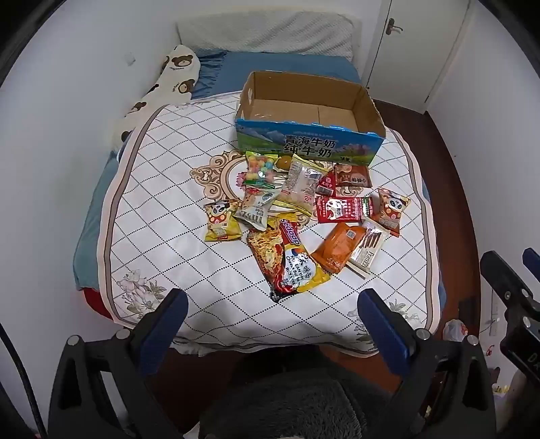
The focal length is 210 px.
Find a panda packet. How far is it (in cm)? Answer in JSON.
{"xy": [223, 227], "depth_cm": 40.2}
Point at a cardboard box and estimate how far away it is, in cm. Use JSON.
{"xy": [317, 118], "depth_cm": 50.4}
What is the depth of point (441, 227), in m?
1.201
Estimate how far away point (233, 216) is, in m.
0.420
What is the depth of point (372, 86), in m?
1.596
